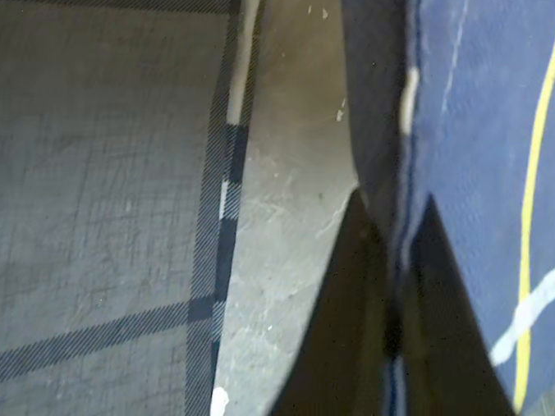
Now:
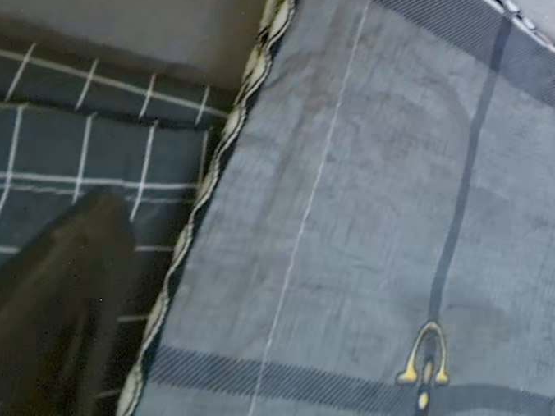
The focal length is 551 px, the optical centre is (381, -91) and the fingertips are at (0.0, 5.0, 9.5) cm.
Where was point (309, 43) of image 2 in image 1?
out of view
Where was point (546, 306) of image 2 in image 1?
[97, 226]
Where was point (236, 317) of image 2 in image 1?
out of view
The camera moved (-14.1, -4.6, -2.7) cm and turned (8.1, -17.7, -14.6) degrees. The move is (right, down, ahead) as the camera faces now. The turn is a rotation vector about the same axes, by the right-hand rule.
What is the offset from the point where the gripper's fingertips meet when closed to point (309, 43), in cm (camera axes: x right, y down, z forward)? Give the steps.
Same point in image 1: out of view, so can't triangulate
Estimated depth ≈ 18.5 cm
Right of the camera ≈ -2.4 cm
Down from the camera ≈ 4.2 cm
From the fingertips = (right, down, depth) − fingertips = (-2.4, 4.2, 18.5) − (0.0, 5.0, 9.5) = (-2.4, -0.8, 9.0) cm
Would the fingertips close on that exact spot? no
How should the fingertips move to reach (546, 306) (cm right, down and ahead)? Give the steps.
Same point in image 1: (97, 226)
Lens distortion: small
Corrected for the turn = (97, 226) rotated by (-8.1, 17.7, 14.6) degrees = (199, 229)
Disparity in x = 199 − 546 = -347 px
Pixels from centre = 199 − 381 = -182 px
Depth = (focal length × move right − pixels from centre × move ahead) / disparity = (551 × (-14.1) − (-182) × (-2.7)) / (-347) = (-7769.1 − 491.4) / (-347) = -8260.5 / (-347) = 23.8 cm
Right of the camera ≈ 7.1 cm
Down from the camera ≈ 16.1 cm
From the fingertips = (right, down, depth) − fingertips = (7.1, 16.1, 23.8) − (0.0, 5.0, 9.5) = (7.1, 11.1, 14.3) cm
Would the fingertips close on that exact spot? no
